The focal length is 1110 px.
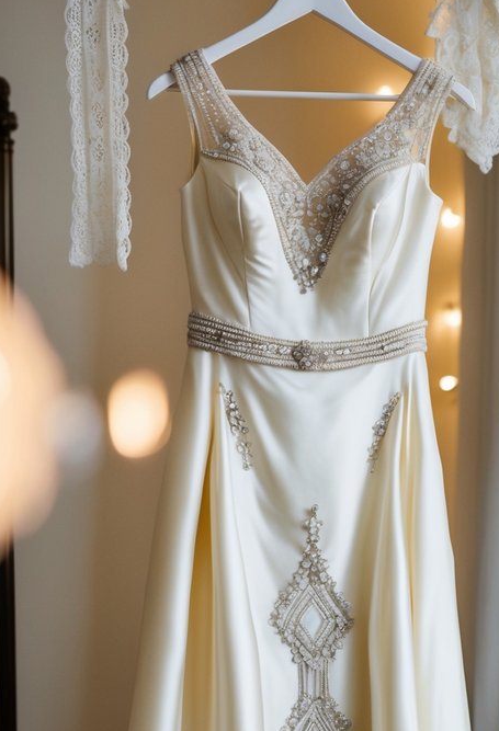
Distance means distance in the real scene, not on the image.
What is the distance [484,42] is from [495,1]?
62mm

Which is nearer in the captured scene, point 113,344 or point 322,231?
point 322,231

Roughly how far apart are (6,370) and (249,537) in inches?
41.8

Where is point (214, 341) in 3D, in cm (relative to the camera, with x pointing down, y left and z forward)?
(-4, 5, 173)

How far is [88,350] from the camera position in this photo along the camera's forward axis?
8.44ft

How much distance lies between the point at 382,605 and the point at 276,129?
1294mm

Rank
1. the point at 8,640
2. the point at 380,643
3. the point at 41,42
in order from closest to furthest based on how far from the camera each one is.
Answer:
the point at 380,643, the point at 8,640, the point at 41,42

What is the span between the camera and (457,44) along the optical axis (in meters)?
1.66

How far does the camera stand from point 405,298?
176 cm

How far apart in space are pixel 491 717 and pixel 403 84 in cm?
144

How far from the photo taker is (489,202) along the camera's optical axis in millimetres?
2199

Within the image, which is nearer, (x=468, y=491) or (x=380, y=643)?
(x=380, y=643)

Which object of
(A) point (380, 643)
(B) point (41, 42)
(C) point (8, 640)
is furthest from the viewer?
(B) point (41, 42)

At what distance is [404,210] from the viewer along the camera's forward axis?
176 cm

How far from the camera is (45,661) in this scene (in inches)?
99.0

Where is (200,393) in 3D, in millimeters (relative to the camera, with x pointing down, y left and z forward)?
(45, 76, 1722)

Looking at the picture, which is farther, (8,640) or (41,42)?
(41,42)

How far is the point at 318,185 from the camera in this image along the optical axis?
1.80 metres

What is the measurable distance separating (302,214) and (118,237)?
1.00 feet

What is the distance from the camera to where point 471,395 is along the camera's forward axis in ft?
7.30

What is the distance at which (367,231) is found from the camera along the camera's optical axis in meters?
1.72

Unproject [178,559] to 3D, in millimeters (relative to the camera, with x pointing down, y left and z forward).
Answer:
(292, 107, 1657)

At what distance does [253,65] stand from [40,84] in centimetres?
49
